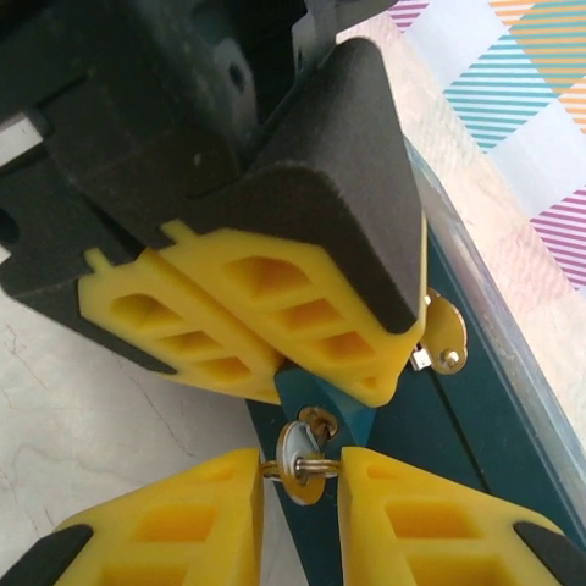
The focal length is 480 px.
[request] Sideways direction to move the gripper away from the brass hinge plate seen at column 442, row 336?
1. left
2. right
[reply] 1
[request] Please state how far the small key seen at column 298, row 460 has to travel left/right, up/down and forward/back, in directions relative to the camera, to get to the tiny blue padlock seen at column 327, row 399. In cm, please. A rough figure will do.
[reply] right 1 centimetre; up 1 centimetre; forward 0 centimetres
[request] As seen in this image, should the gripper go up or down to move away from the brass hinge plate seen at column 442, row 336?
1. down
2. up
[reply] 1
